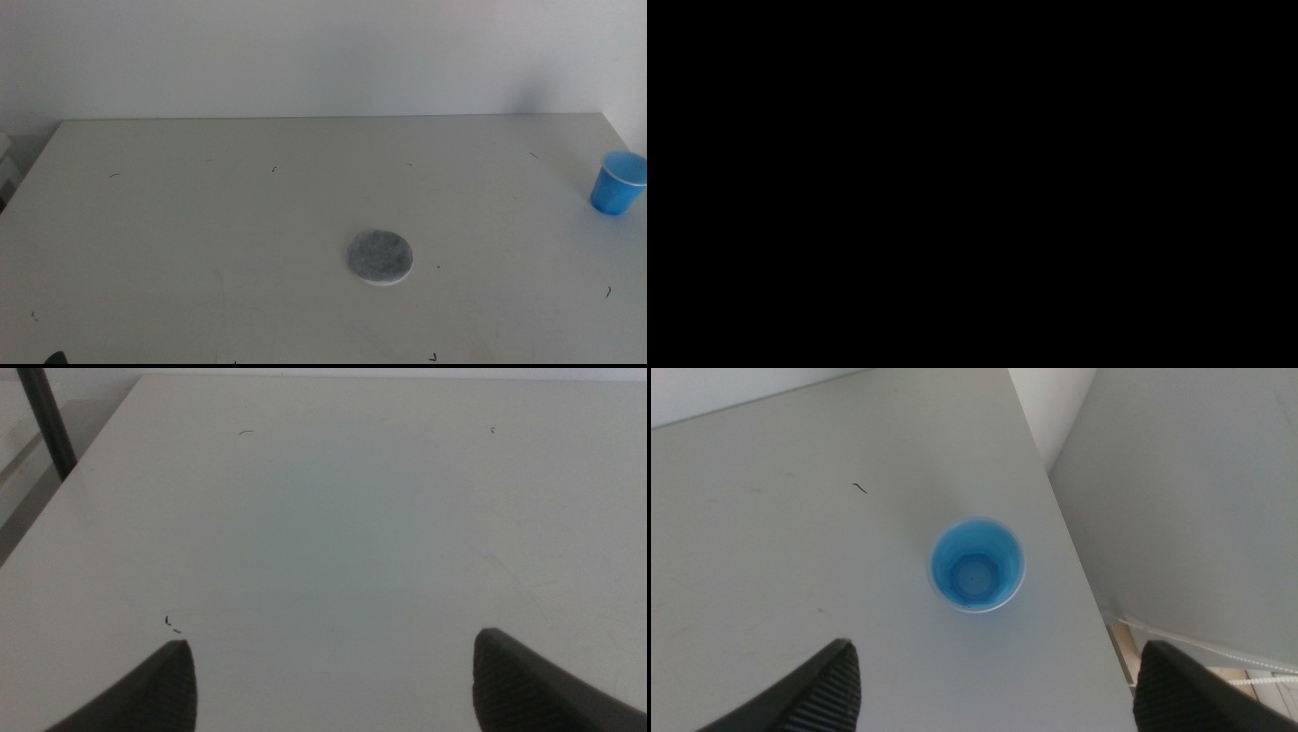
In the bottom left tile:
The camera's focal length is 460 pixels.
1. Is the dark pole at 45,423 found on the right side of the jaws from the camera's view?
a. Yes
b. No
b
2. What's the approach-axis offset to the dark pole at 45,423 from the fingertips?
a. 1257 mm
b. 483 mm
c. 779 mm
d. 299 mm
d
